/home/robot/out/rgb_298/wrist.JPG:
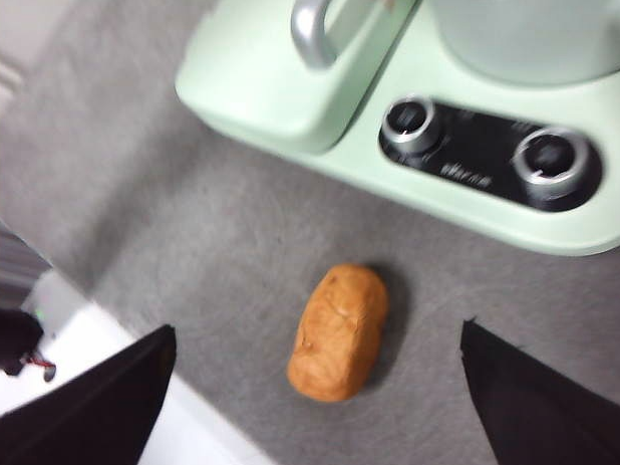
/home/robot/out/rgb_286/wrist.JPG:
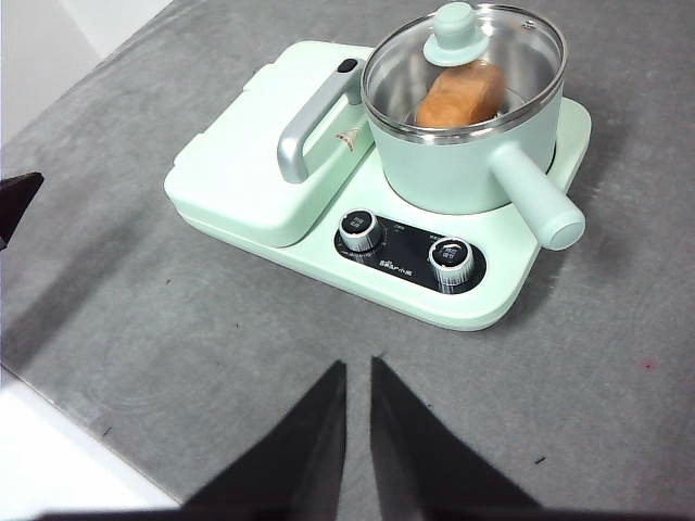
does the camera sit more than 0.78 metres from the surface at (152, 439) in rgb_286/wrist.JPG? Nope
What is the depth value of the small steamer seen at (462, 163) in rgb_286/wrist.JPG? 0.364 metres
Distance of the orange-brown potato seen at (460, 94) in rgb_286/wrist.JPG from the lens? 0.375 metres
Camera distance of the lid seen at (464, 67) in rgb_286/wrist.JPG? 0.382 metres
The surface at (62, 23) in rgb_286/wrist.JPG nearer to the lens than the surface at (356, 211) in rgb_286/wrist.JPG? Nope
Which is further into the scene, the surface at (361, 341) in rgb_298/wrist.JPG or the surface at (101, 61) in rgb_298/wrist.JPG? The surface at (101, 61) in rgb_298/wrist.JPG
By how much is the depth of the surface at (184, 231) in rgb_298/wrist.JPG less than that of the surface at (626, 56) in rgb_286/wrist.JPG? 0.114 metres
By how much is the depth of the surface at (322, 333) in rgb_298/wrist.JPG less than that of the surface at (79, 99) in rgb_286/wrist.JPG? 0.518 metres
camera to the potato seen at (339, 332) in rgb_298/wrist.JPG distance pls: 0.286 metres
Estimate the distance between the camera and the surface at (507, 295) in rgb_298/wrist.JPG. 0.289 metres
